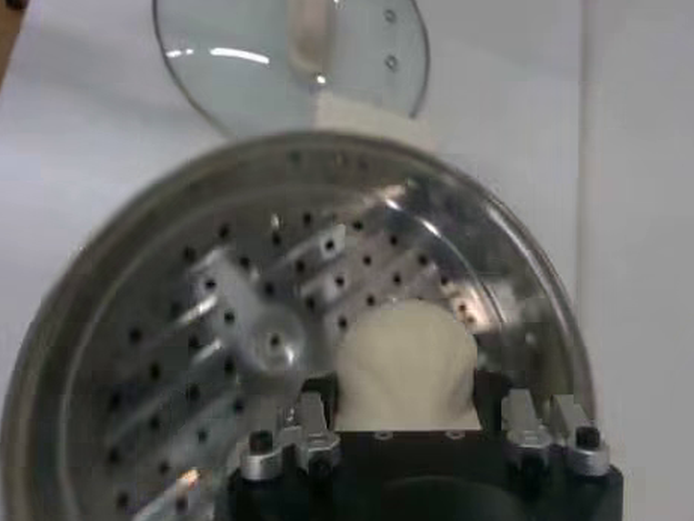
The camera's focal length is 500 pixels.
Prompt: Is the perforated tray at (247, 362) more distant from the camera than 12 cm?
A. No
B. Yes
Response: B

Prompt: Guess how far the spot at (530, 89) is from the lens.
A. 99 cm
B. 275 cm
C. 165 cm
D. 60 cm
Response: D

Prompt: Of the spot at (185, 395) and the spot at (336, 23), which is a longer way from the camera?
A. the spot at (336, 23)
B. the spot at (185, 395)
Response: A

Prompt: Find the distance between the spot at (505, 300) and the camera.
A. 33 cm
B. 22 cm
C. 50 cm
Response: A

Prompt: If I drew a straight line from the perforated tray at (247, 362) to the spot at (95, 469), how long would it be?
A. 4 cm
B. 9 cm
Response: B

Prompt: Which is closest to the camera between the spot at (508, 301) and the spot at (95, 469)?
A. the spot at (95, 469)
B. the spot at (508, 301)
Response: A

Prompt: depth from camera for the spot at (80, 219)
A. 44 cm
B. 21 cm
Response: A

